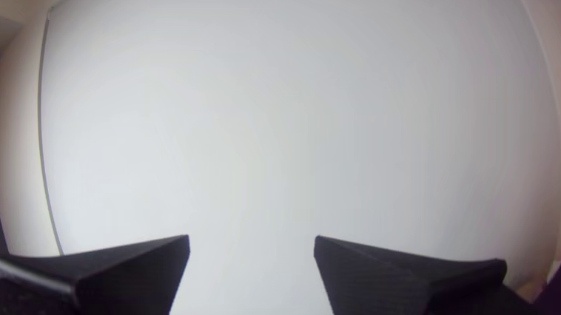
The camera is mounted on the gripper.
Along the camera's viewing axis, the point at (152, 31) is 57 cm out.
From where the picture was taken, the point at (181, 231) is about 55 cm away.
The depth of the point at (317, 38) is 55 cm.
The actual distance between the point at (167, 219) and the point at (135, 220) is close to 10 cm.
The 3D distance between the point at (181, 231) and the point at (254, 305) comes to 25 cm.
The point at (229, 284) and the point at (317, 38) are 61 cm apart.
